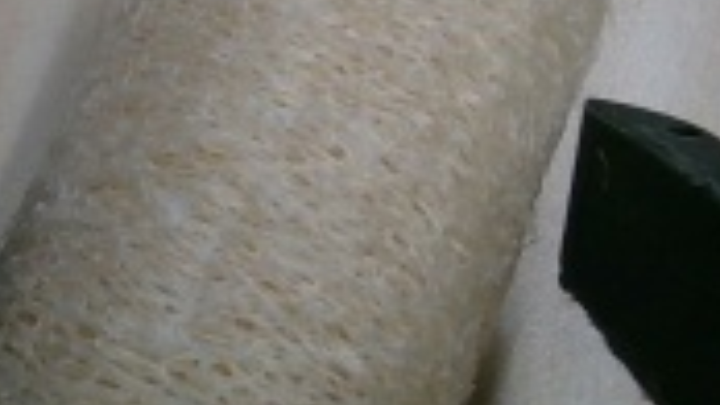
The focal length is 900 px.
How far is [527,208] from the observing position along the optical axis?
0.091m

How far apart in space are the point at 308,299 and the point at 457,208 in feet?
0.053

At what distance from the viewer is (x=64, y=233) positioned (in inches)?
2.92

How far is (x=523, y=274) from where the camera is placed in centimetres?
12.7

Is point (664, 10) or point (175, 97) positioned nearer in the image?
point (175, 97)

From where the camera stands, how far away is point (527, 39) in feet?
0.277

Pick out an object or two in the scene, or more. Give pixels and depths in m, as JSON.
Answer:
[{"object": "loofah roll", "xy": [295, 225], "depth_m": 0.072}]

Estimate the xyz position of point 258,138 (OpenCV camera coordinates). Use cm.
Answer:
(-0.8, -0.5, 7.3)

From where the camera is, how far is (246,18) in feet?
0.250

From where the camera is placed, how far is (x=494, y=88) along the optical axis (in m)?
0.082

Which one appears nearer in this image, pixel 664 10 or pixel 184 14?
pixel 184 14

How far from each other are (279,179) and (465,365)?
2.6cm

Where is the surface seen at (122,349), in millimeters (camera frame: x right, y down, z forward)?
(-18, 11, 68)

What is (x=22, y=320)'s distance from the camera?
7.3cm

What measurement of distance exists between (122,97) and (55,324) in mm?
21

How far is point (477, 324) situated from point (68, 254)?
0.037m

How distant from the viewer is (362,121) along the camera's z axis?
2.98 inches

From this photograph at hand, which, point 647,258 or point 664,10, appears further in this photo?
point 664,10
